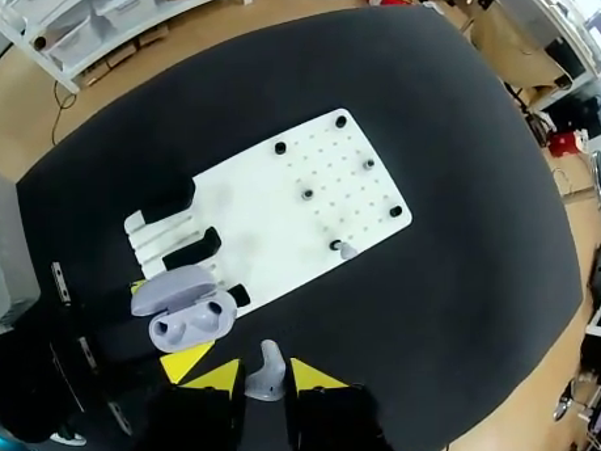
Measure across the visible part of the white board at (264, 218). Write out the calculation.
Physical span ≈ 15.8 cm
Edges: (233, 156), (298, 286)
Span in pixels = √((298 − 233)² + (286 − 156)²) = 145 px
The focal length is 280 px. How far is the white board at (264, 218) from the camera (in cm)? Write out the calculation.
Distance = focal length × physical span / span in pixels = 280 × 15.8 / 145 = 30.5 cm
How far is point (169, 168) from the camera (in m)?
0.296
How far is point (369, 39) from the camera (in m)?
0.296
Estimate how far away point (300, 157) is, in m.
0.288
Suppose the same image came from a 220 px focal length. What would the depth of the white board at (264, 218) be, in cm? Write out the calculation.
Distance = focal length × physical span / span in pixels = 220 × 15.8 / 145 = 24.0 cm
